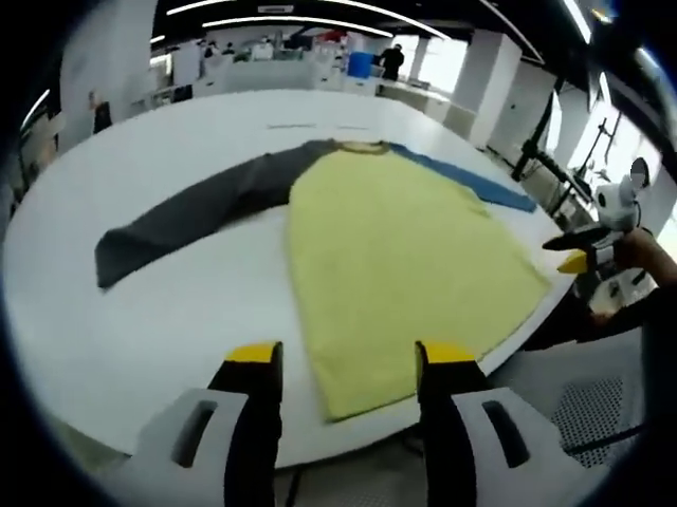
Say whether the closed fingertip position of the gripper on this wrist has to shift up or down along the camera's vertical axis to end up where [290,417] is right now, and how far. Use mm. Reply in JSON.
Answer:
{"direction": "down", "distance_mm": 71}

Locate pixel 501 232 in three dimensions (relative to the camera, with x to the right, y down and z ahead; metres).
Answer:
(0.269, -0.030, 0.323)

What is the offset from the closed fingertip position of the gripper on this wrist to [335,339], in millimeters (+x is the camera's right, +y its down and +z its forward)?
(-7, 23, 49)

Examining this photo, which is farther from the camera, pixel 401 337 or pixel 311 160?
pixel 311 160

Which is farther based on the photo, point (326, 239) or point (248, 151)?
point (248, 151)

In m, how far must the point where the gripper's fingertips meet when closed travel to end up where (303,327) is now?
0.064

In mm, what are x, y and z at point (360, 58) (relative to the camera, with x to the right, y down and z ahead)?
(147, -2183, 1867)

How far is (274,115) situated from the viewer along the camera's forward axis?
533 millimetres

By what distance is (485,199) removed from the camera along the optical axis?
39.2 cm

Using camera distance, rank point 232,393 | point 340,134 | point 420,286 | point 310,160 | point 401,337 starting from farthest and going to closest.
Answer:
point 340,134, point 310,160, point 420,286, point 401,337, point 232,393

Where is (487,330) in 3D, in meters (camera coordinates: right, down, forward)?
(0.151, 0.087, 0.198)

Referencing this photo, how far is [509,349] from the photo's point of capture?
0.185 meters

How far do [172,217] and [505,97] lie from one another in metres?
4.866

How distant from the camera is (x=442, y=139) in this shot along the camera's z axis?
0.635 meters

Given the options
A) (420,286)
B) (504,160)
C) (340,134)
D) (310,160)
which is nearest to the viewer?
(420,286)

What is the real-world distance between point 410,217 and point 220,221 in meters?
0.245

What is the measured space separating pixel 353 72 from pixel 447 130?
6.654 feet

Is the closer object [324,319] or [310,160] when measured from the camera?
[324,319]

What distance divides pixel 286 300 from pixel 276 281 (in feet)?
0.074

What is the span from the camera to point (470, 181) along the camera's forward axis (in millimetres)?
432

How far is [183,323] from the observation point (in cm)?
15.2

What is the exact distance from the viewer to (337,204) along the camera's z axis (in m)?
0.284

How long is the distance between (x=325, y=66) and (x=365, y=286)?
247.7 centimetres

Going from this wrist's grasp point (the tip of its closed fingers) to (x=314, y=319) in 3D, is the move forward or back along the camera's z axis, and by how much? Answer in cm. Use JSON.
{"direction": "forward", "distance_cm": 5.8}

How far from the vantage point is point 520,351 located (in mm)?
184

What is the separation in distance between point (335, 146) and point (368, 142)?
108mm

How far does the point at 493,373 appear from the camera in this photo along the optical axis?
166 mm
